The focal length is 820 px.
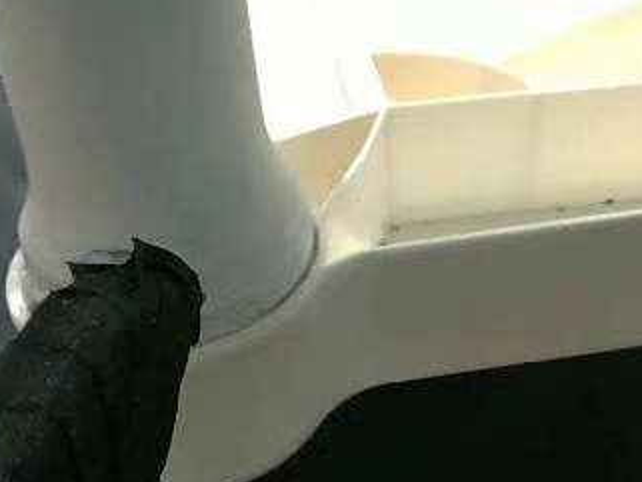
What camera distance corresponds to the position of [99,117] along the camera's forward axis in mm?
103

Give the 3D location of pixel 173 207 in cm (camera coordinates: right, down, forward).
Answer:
(-2.0, -0.5, 11.4)

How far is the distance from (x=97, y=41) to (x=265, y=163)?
3.5cm

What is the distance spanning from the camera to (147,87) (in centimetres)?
10.2

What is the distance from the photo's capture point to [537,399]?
16.5 centimetres

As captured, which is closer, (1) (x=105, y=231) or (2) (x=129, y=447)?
(2) (x=129, y=447)

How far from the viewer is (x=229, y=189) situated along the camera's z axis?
118 millimetres

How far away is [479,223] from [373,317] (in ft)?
0.107

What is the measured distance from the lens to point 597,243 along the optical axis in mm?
138

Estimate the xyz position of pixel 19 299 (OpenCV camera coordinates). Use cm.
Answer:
(-4.9, 0.9, 13.7)

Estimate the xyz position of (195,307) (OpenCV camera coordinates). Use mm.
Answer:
(-15, 8, 101)

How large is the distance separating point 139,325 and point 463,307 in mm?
68

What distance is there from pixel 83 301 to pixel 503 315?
0.262ft

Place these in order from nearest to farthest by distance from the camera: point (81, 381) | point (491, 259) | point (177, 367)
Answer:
1. point (81, 381)
2. point (177, 367)
3. point (491, 259)

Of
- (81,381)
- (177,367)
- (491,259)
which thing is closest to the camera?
(81,381)

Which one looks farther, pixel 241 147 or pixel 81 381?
pixel 241 147

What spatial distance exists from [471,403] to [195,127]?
0.087 meters

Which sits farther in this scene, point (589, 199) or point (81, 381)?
point (589, 199)

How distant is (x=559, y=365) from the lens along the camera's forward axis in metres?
0.160

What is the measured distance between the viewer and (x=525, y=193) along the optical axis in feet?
0.509

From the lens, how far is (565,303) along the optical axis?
14.4cm

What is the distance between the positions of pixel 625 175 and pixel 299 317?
2.81 inches

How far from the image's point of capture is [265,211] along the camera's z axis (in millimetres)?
126
